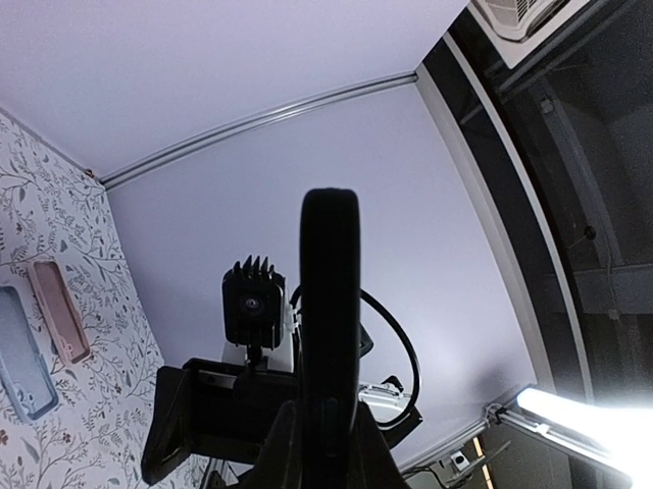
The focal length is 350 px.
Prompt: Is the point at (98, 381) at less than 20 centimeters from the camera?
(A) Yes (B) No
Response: B

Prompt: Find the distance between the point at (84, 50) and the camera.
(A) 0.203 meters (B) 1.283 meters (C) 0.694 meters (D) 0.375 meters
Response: D

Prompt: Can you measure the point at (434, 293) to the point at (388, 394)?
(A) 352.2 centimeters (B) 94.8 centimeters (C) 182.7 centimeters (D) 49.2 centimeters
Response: D

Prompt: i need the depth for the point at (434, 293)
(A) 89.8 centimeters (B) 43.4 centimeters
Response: A

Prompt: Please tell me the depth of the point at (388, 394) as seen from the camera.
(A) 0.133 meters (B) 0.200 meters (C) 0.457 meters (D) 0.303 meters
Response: C

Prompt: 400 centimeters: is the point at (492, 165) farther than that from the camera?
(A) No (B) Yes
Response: A

